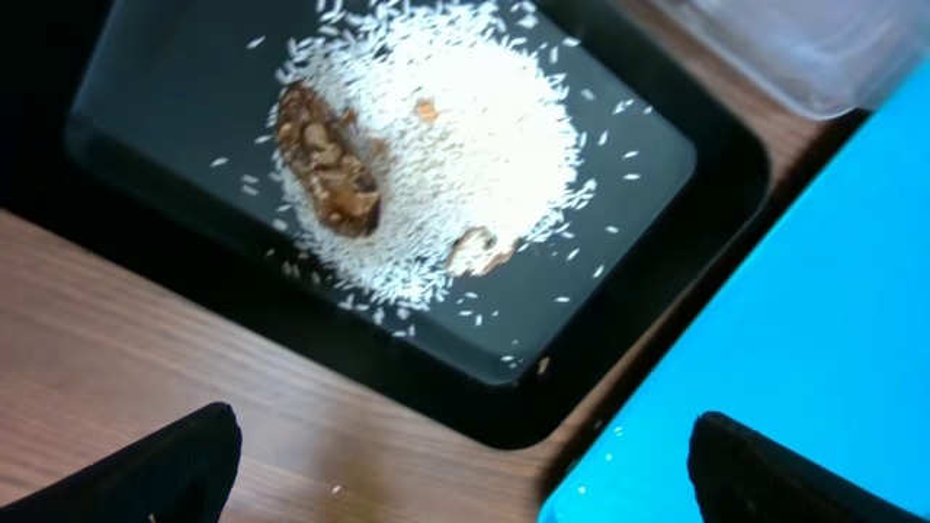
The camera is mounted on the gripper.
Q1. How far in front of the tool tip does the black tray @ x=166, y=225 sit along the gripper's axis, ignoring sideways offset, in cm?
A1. 12.8 cm ahead.

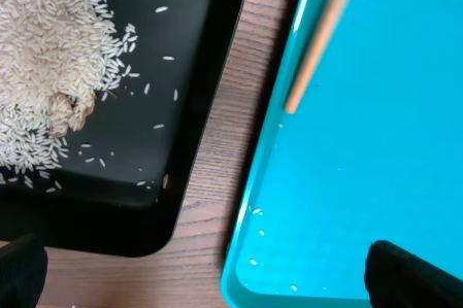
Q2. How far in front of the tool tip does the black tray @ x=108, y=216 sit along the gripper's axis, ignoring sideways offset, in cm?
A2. 11.3 cm ahead.

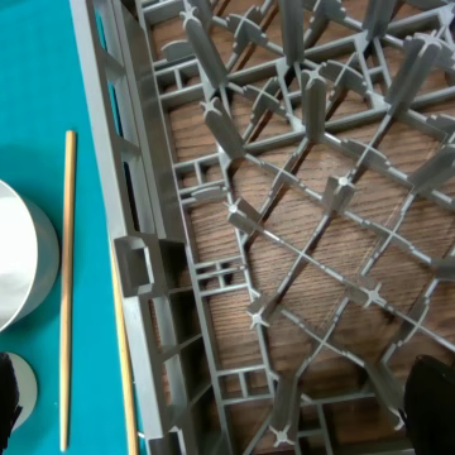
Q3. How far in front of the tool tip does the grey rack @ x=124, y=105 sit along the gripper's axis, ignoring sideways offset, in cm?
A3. 19.1 cm ahead.

